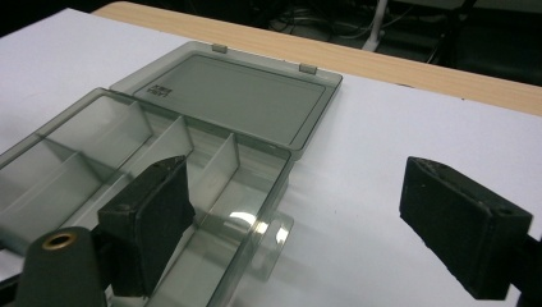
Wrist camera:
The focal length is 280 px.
> depth of the surface at (480,68)
[A] 155 cm
[B] 71 cm
[C] 105 cm
[B]
> What's the z-distance of the surface at (170,28) from the camera?
[A] 45 cm
[B] 31 cm
[A]
> I'd like to know how much farther the surface at (408,31) is than the surface at (257,77) from where the camera is.
[A] 194 cm
[B] 129 cm
[B]
> Depth check: is the surface at (96,17) in front of the surface at (171,58) from the camera's point of view?
[A] Yes
[B] No
[B]
> Please give distance of the surface at (480,68) from the surface at (171,58).
[A] 76 cm
[B] 155 cm
[C] 37 cm
[D] 18 cm
[A]
> Checking: how far is the surface at (185,50) from my camera right now?
[A] 37 cm
[B] 144 cm
[C] 73 cm
[A]
> how far between the surface at (96,17) and the surface at (257,77)
[A] 32 cm
[B] 21 cm
[C] 49 cm
[A]
